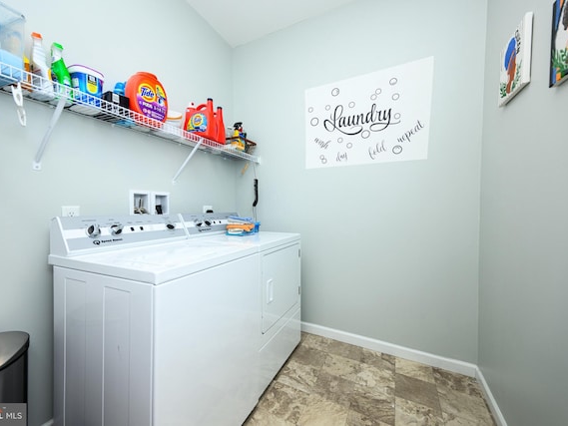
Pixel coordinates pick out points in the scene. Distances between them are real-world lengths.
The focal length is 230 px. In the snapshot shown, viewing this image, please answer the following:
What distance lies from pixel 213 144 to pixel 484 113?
1.93m

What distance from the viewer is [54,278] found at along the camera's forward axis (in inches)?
41.4

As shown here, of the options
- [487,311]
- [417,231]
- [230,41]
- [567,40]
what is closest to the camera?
[567,40]

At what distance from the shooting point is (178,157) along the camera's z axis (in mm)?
1826

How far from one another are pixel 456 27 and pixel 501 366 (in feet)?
7.08

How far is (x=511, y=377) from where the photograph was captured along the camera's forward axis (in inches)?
46.9

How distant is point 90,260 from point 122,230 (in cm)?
32

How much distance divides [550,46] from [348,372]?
6.68 feet

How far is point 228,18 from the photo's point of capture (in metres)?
2.10

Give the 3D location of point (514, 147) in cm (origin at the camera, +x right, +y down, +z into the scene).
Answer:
(116, -33, 122)

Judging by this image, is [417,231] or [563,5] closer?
[563,5]

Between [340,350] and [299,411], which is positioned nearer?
[299,411]

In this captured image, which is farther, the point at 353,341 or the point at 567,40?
the point at 353,341

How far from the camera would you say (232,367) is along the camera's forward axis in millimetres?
1146

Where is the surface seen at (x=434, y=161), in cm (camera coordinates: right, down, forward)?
(110, -38, 175)

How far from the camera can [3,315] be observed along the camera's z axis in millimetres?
983

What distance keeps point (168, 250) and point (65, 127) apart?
837 mm

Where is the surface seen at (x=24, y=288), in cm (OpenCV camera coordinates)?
(-122, 36, 105)

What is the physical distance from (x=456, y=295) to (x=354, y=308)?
74 cm

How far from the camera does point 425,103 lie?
1.76 meters

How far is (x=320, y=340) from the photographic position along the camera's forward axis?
2.10 meters

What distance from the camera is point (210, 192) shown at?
85.0 inches

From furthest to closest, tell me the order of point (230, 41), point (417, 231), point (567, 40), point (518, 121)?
point (230, 41) > point (417, 231) > point (518, 121) > point (567, 40)
